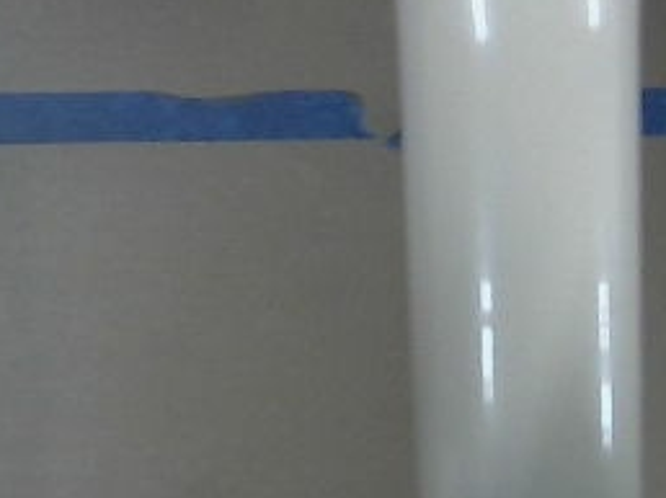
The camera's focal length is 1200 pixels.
From where the picture was taken, the spot at pixel (x=370, y=218) is about 25 cm away.
From where the picture was taken, the spot at pixel (x=70, y=347) is about 26 cm away.
From where the picture was taken, the spot at pixel (x=120, y=9) is about 23 cm away.
